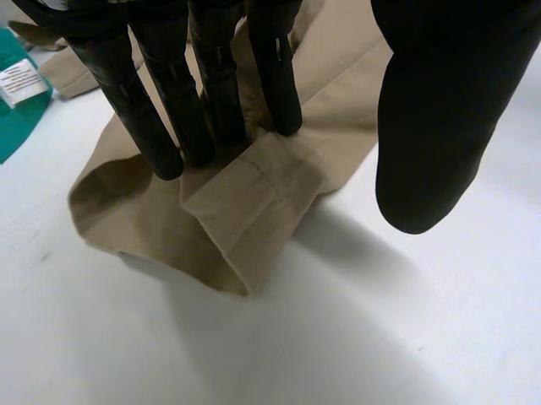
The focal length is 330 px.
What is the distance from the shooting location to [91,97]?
292 millimetres

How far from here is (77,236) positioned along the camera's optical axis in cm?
20.8

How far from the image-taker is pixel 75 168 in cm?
24.4

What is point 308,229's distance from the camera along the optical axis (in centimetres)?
17.5

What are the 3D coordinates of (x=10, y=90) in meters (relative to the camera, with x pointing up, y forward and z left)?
(0.091, 0.262, 0.208)

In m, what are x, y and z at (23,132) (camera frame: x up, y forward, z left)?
(0.061, 0.275, 0.208)

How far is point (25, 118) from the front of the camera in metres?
0.275

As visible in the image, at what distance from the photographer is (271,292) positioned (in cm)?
16.2

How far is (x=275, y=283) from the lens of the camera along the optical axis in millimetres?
164

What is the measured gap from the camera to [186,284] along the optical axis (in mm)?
176

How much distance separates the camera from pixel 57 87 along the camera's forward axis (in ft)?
0.963

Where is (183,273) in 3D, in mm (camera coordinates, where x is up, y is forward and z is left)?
(-37, 180, 47)
